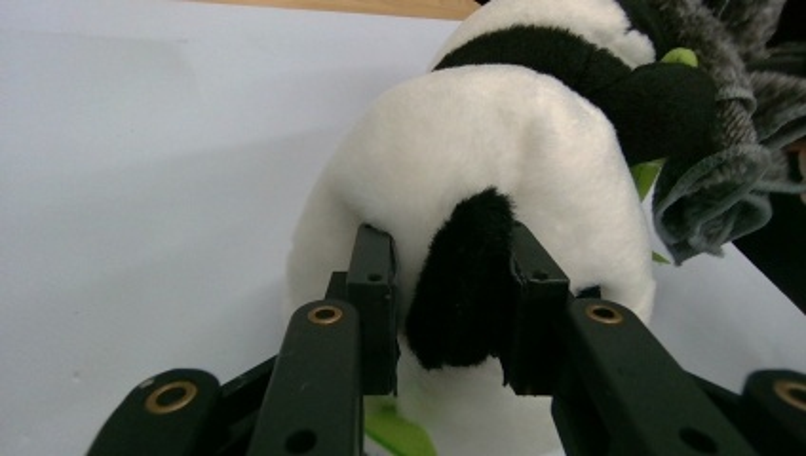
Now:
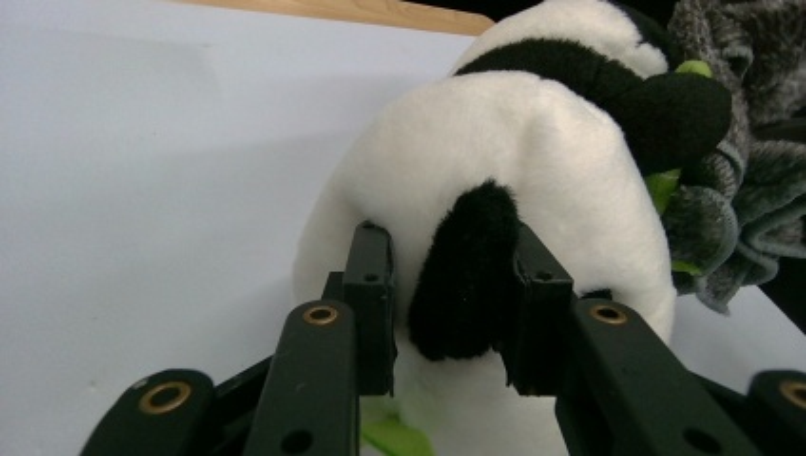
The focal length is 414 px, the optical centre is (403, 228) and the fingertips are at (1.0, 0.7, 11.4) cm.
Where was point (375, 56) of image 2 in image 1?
[357, 46]
